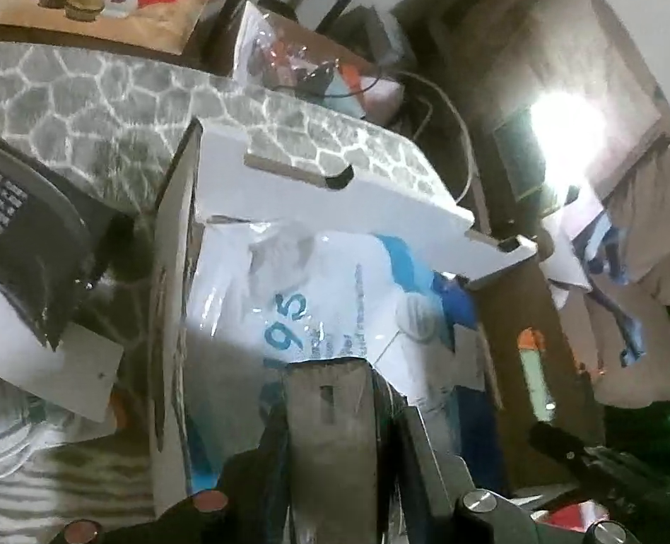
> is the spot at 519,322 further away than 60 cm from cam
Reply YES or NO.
NO
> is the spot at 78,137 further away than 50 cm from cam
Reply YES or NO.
NO
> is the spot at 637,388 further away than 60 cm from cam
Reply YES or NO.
YES
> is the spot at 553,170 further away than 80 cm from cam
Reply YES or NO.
NO
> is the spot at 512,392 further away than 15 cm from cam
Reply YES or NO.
YES
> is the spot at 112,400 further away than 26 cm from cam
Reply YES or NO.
NO
